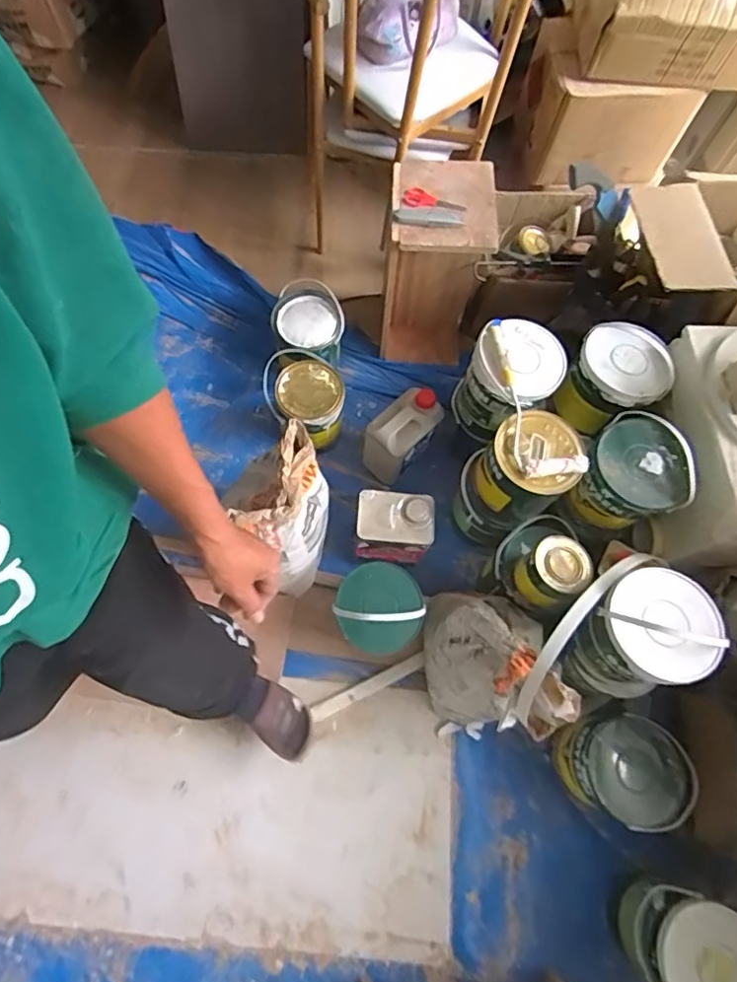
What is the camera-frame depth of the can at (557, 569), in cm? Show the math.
Edge pixels: (520, 600), (582, 546)
True size across the view: about 16.2 cm
Apparent size = sqrt((582 - 520)^2 + (600 - 546)^2) = 82 px
Focal length: about 560 px
Depth = focal length * true size / apparent size = 560 * 16.2 / 82 = 110.6 cm
